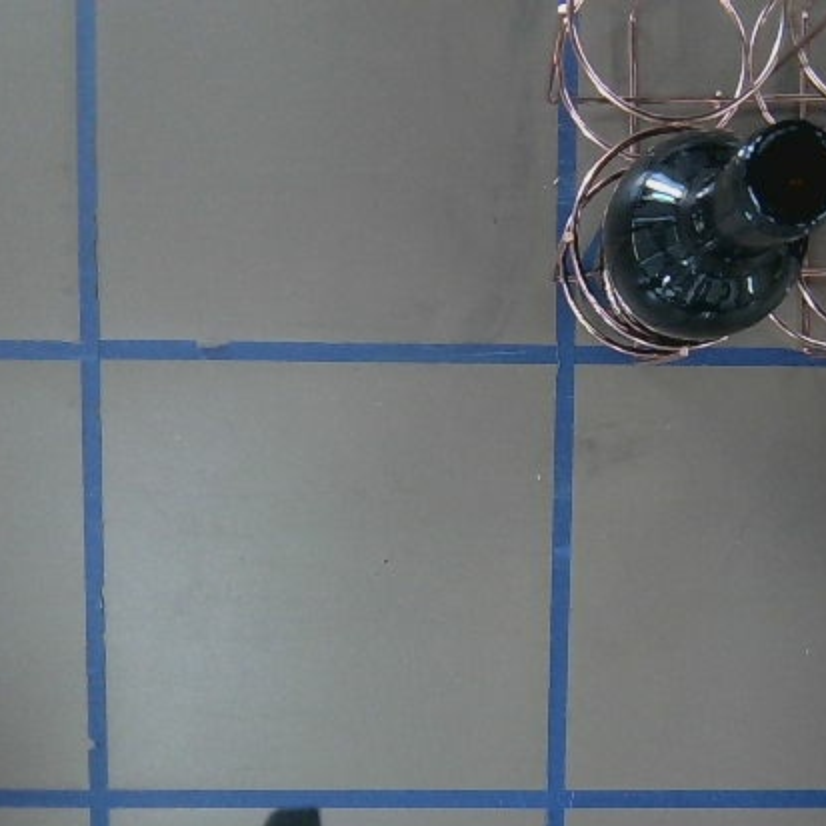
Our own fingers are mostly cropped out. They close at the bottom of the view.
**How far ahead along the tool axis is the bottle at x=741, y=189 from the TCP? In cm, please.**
8.1

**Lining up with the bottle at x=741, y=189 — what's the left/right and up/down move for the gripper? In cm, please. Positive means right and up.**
4.0, 12.4

